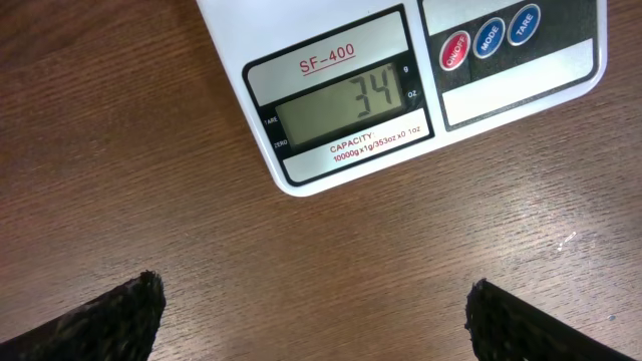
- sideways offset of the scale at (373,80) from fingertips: right: 2 cm
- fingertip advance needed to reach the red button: 7 cm
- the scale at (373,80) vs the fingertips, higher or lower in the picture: higher
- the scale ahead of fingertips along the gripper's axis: 7 cm
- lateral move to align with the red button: right: 6 cm
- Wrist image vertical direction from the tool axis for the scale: up
